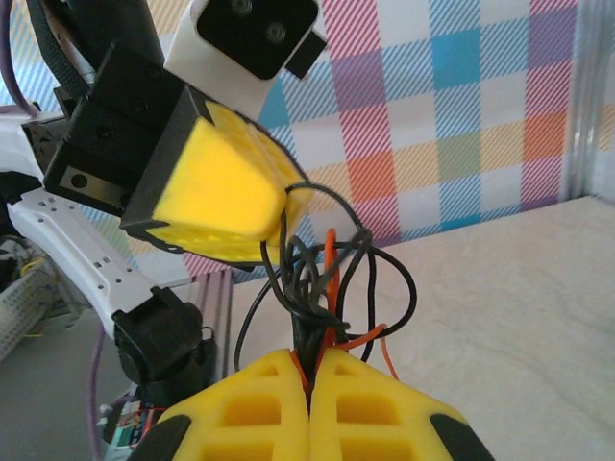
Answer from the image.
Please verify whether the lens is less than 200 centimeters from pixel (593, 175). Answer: Yep.
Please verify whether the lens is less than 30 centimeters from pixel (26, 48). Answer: Nope.
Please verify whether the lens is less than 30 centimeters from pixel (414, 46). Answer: Nope.
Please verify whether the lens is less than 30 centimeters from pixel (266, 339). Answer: Nope.
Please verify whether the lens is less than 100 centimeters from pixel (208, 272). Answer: Yep.
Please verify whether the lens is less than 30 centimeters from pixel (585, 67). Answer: Nope.
